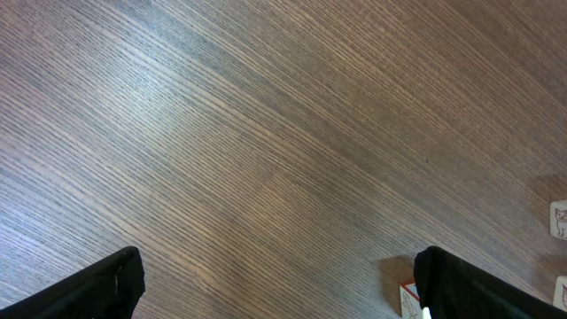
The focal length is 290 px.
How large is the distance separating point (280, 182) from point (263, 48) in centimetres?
9.4

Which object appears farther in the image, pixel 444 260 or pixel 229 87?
pixel 229 87

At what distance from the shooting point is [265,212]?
206 mm

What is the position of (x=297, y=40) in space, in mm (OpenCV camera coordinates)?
(8, -84, 201)

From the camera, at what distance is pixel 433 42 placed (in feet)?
0.707

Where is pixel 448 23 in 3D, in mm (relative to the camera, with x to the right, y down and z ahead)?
(124, -104, 216)

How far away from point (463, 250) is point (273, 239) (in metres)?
0.156

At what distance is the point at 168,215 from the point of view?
196mm

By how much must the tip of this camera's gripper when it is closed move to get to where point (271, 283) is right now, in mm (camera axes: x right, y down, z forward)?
(-9, 56, 115)

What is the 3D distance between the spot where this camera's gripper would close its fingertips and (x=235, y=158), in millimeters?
116

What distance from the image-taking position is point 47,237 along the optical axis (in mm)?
186

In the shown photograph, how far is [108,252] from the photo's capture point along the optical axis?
19.2 cm

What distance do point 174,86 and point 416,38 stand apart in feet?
0.587

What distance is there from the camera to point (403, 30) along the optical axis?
212 millimetres

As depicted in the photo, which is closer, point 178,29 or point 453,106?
point 178,29

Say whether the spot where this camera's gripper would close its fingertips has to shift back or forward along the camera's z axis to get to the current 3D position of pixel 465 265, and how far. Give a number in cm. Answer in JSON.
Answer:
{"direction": "back", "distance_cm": 1.9}

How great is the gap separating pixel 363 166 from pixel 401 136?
3.7 cm

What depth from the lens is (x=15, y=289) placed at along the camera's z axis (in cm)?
18.5

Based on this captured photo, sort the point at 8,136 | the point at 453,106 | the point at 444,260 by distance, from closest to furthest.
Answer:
the point at 444,260, the point at 8,136, the point at 453,106

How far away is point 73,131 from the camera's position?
0.603 ft

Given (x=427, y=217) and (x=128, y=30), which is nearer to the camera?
(x=128, y=30)

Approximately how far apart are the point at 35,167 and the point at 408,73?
26.4cm

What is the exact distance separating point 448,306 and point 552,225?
242mm

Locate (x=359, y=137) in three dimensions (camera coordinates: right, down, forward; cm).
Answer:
(5.5, -1.7, 21.2)

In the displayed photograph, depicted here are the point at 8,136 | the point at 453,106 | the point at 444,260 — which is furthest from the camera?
the point at 453,106

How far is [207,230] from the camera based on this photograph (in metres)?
0.201

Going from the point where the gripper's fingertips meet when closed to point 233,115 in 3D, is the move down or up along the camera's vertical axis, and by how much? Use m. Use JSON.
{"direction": "up", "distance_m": 0.064}
